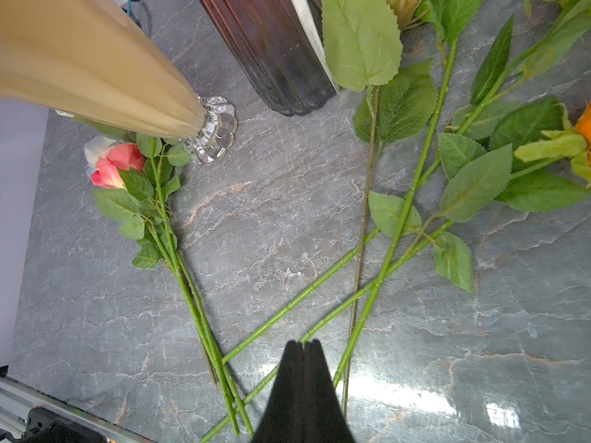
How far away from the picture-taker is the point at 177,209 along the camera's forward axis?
0.360 metres

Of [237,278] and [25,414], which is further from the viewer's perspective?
[25,414]

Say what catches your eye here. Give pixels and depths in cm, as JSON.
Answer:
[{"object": "yellow vase", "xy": [77, 65], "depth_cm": 17.9}]

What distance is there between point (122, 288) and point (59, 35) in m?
0.326

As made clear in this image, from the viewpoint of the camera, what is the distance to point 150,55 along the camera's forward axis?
22.4 centimetres

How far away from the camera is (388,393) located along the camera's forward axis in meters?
0.216

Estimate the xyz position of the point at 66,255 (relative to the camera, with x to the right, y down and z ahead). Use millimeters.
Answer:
(-429, 58, 473)

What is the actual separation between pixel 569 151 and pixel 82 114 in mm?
379

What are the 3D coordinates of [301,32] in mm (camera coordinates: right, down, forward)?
(5, -145, 200)

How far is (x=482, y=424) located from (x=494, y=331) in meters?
0.064

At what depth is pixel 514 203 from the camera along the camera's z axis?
0.179m

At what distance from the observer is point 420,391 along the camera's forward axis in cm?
20.6

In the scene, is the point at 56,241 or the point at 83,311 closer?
the point at 83,311

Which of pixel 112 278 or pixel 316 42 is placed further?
pixel 112 278

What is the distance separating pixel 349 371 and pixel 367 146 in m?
0.203

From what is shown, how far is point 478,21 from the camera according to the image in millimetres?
223

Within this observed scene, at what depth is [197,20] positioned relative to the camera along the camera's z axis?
1.294 ft

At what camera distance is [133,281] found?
0.381m
